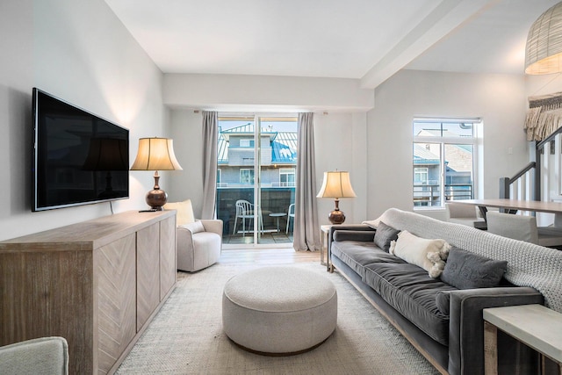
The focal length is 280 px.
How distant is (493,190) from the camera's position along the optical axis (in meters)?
5.14

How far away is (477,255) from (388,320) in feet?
2.70

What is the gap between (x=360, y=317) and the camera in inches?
91.4

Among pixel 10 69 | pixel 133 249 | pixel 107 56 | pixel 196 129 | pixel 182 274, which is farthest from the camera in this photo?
pixel 196 129

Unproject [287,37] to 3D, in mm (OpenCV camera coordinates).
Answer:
(75, -1702, 3215)

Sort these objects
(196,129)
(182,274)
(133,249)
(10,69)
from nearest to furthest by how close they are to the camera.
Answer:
(10,69) → (133,249) → (182,274) → (196,129)

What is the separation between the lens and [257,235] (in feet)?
15.7

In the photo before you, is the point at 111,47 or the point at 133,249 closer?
the point at 133,249

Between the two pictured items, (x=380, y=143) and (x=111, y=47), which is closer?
(x=111, y=47)

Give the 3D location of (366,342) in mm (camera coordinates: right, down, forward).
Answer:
(590, 1072, 1956)

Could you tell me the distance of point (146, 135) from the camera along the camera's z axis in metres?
3.48

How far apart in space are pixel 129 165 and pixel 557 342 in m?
3.28

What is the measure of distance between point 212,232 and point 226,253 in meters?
0.66

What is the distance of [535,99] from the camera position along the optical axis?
5.05 meters

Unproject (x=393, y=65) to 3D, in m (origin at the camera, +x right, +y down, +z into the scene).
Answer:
(1.43, -1.54, 3.58)

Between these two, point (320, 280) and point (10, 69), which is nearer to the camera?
point (10, 69)

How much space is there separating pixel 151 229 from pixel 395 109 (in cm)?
432

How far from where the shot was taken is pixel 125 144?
269 centimetres

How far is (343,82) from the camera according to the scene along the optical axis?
4438 mm

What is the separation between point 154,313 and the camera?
2.32 meters

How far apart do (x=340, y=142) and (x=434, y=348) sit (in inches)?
146

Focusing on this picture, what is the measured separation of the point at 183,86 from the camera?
4.17m

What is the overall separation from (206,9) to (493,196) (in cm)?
547
